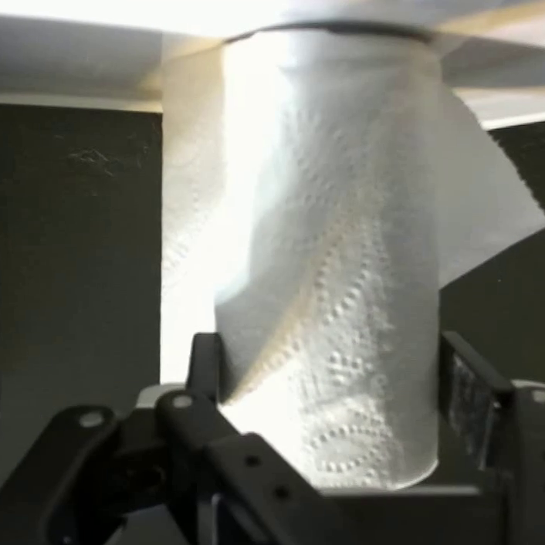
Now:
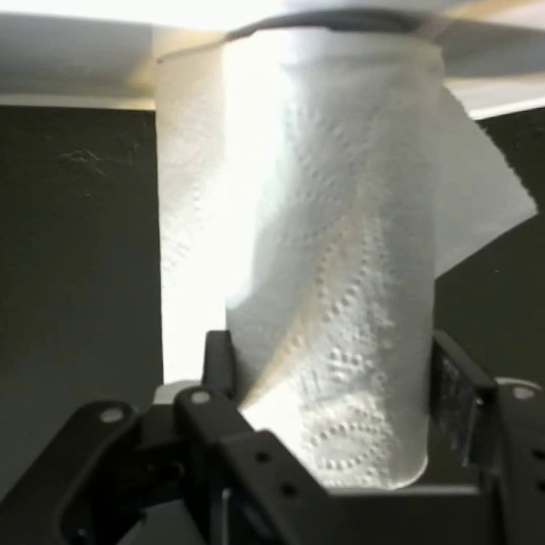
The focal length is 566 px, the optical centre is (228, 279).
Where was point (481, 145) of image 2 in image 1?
[492, 155]
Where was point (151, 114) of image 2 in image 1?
[159, 116]
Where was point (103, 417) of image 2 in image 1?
on the gripper
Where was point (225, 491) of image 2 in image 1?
on the gripper
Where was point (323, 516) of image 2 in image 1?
on the gripper
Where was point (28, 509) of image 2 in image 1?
on the gripper
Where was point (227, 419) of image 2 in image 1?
on the gripper
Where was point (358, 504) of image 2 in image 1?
on the gripper
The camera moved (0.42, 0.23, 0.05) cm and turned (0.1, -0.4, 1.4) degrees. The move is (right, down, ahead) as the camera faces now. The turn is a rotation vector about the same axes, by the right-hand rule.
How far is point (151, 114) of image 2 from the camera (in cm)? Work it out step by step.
Same point in image 1: (159, 116)
Lens distortion: small
Without the rotation = (159, 116) rotated by (-0.1, 0.4, -1.4) degrees = (159, 119)
Shift in x = 159 - 151 = 8 px, too small to triangulate
Depth by eye: about 26.6 cm
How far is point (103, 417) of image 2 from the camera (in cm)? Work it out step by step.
Same point in image 1: it moves with the camera, so can't triangulate
Depth by eye: about 11.2 cm
